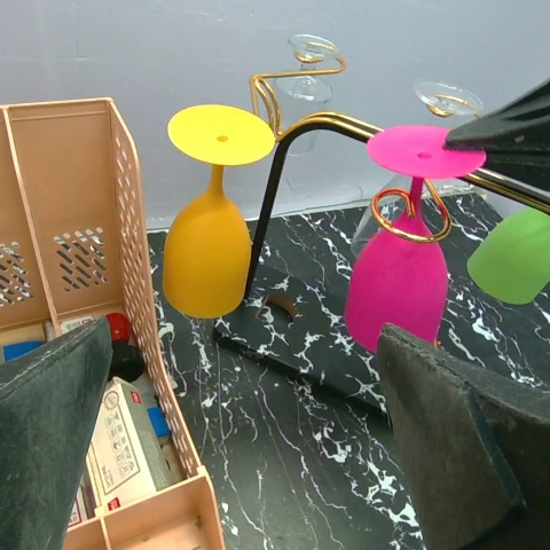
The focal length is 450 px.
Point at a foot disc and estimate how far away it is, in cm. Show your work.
Position in the image: (416, 151)
Edges: (368, 152), (484, 152)
Apparent span = 484 - 368 = 116 px
Actual span: about 7.5 cm
Depth = focal length * actual span / apparent span = 450 * 7.5 / 116 = 29.1 cm
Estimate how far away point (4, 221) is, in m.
0.41
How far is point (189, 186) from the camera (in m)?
0.68
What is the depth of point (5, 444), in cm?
8.5
